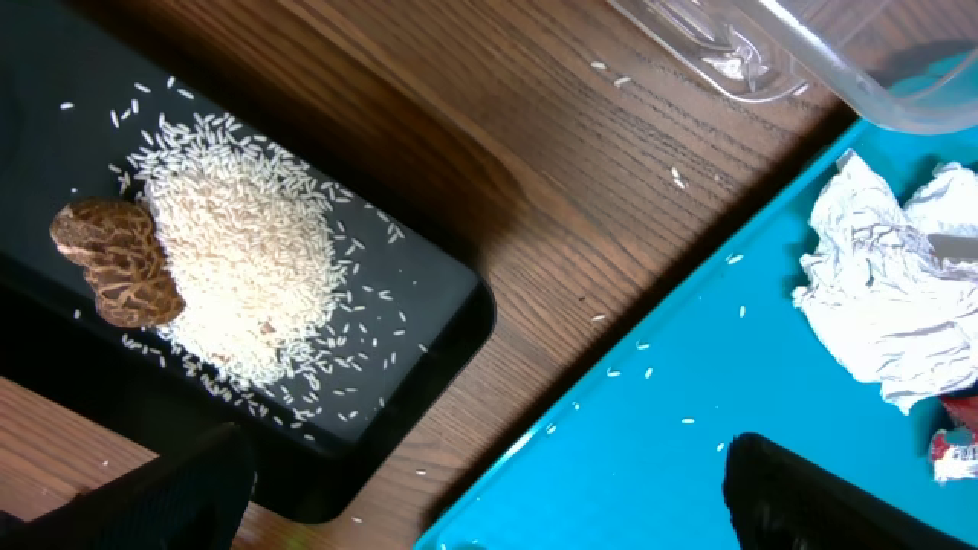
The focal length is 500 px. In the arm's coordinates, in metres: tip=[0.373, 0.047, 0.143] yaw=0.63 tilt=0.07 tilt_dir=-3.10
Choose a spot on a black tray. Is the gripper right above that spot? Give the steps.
Black tray: pixel (66, 63)
Where the gripper would land: (508, 219)
Error right in the image ≈ -0.194 m
Error up in the image ≈ 0.066 m
Image right, in the arm's axes = (cos(yaw), sin(yaw)) = (cos(0.63), sin(0.63)) = (0.808, 0.589)
Image up, in the arm's axes = (-sin(yaw), cos(yaw)) = (-0.589, 0.808)
Move = error right × image right + error up × image up = -0.194 × (0.808, 0.589) + 0.066 × (-0.589, 0.808) = (-0.196, -0.061) m
New position = tip + move = (0.373, 0.047) + (-0.196, -0.061) = (0.177, -0.014) m
Length of the move = √((-0.196)² + (-0.061)²) = 0.205 m
Lined up (within 0.02 m)? 0.205 ≥ 0.02, so no
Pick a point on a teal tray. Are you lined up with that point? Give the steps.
Teal tray: pixel (605, 480)
Where the gripper would land: (508, 219)
Error right in the image ≈ 0.061 m
Error up in the image ≈ -0.159 m
Image right, in the arm's axes = (cos(yaw), sin(yaw)) = (cos(0.63), sin(0.63)) = (0.808, 0.589)
Image up, in the arm's axes = (-sin(yaw), cos(yaw)) = (-0.589, 0.808)
Move = error right × image right + error up × image up = 0.061 × (0.808, 0.589) + (-0.159) × (-0.589, 0.808) = (0.143, -0.093) m
New position = tip + move = (0.373, 0.047) + (0.143, -0.093) = (0.516, -0.046) m
Length of the move = √(0.143² + (-0.093)²) = 0.171 m
Lined up (within 0.02 m)? 0.171 ≥ 0.02, so no
